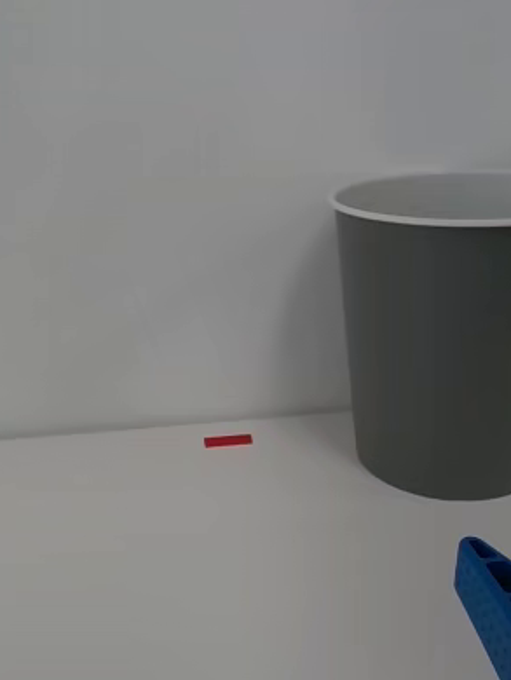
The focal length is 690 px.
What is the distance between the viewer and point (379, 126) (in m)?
0.605

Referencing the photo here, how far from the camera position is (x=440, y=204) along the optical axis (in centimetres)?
62.2

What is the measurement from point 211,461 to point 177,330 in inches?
5.01

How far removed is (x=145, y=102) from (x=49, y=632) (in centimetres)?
41.1

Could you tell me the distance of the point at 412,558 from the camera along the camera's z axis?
474 millimetres

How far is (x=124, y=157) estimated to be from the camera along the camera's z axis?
58.0 centimetres

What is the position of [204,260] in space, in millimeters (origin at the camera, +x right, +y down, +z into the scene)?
(-46, -71, 622)

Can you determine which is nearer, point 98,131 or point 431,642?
point 431,642

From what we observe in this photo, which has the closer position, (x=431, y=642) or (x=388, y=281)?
(x=431, y=642)

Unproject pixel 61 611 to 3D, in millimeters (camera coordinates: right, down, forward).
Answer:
(-125, 176, 428)

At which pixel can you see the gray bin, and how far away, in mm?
(463, 333), 471 mm

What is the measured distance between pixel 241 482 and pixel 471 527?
7.24 inches

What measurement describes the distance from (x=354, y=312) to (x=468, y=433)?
0.121 m

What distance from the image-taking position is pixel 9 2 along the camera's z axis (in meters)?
0.526

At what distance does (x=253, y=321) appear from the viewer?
0.650m

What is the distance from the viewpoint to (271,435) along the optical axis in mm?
652

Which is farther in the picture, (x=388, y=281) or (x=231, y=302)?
(x=231, y=302)

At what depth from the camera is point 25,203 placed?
57.7 centimetres
